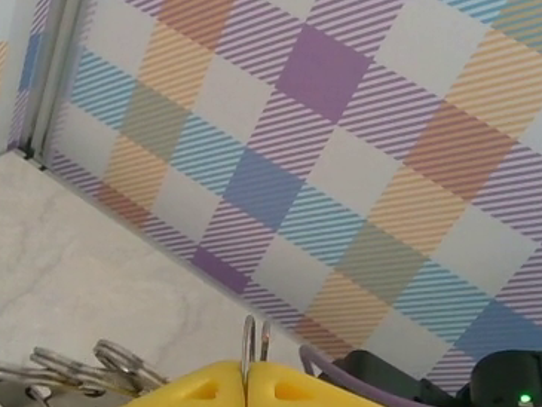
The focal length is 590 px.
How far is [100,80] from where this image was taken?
31.19 inches

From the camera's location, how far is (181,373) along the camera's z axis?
2.092 feet

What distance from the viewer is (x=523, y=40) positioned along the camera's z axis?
1.930 feet

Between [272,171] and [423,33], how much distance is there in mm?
251

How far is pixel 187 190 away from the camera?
813mm

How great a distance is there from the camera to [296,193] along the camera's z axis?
2.472ft

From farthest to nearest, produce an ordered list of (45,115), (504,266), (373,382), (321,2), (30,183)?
(45,115)
(30,183)
(504,266)
(321,2)
(373,382)

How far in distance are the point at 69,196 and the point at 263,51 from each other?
0.330m

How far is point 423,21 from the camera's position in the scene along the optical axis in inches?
24.17

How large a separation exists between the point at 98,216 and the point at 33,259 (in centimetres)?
12.5

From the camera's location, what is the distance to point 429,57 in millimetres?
627

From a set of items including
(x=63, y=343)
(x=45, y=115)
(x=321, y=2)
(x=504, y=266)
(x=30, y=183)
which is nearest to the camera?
(x=63, y=343)

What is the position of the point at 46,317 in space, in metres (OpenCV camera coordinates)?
(-0.240, 0.121, 0.616)

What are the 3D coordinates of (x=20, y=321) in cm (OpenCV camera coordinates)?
(-26.1, 12.3, 59.8)

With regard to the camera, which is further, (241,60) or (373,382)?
(241,60)

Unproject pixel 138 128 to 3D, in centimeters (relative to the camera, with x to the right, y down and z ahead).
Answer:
(-18.5, -10.5, 80.1)

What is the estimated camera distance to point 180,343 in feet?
2.191

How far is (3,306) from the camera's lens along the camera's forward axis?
0.603 meters

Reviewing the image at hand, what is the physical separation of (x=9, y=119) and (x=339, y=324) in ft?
1.767

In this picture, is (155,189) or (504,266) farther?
(155,189)

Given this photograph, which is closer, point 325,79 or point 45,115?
point 325,79

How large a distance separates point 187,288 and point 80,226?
16.1cm

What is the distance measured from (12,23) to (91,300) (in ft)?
1.150
